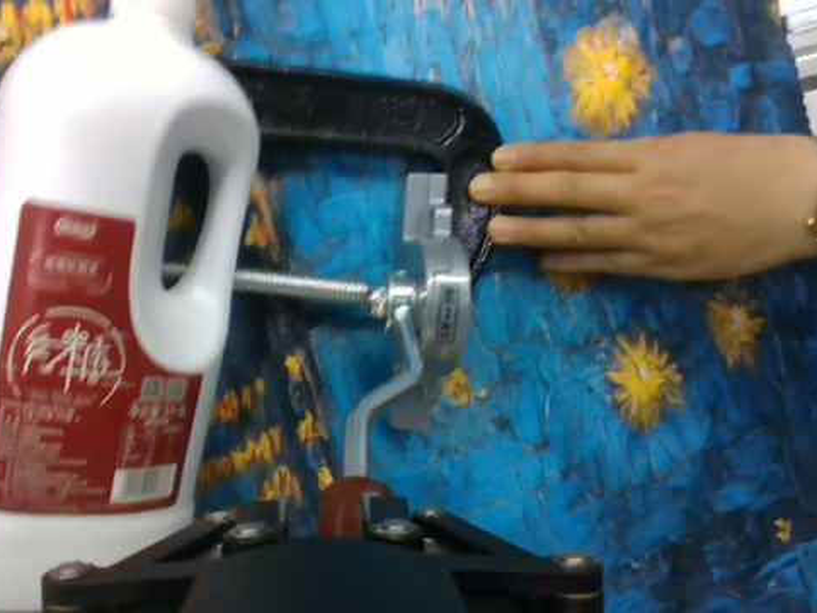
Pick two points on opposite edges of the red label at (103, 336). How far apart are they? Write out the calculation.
Real span: about 13.0 cm
Endpoints: (76, 513), (122, 220)
Apparent span = sqrt((122 - 76)^2 + (513 - 220)^2) = 297 px
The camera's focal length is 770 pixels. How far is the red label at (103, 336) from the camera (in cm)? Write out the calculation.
Depth = focal length * real span / apparent span = 770 * 13.0 / 297 = 33.7 cm
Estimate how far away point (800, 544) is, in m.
0.493
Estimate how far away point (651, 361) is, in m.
0.477
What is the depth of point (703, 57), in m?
0.473
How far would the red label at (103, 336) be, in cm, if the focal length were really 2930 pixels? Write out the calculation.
Depth = focal length * real span / apparent span = 2930 * 13.0 / 297 = 128.2 cm
